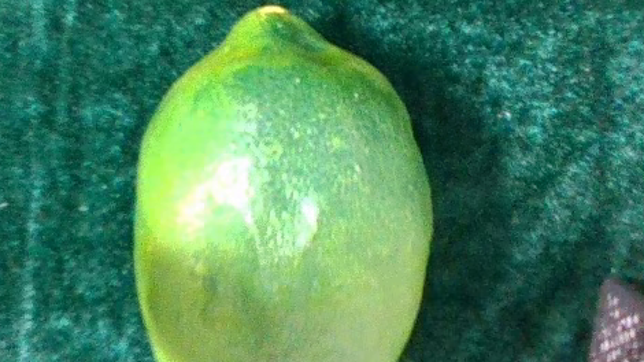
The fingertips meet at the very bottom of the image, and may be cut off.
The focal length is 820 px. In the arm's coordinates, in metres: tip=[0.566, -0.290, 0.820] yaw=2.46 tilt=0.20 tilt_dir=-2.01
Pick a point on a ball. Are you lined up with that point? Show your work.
Ball: pixel (282, 226)
Spot straight below the gripper: (278, 278)
Gap right in the image ≈ 0.001 m
Gap up in the image ≈ 0.008 m
Image right, in the arm's axes = (cos(yaw), sin(yaw)) = (cos(2.46), sin(2.46)) = (-0.777, 0.630)
Image up, in the arm's axes = (-sin(yaw), cos(yaw)) = (-0.630, -0.777)
Move = gap right × image right + gap up × image up = 0.001 × (-0.777, 0.630) + 0.008 × (-0.630, -0.777) = (-0.006, -0.006) m
New position = tip + move = (0.566, -0.290) + (-0.006, -0.006) = (0.560, -0.296) m
Length of the move = √((-0.006)² + (-0.006)²) = 0.008 m
Lined up (within 0.02 m)? 0.008 < 0.02, so yes
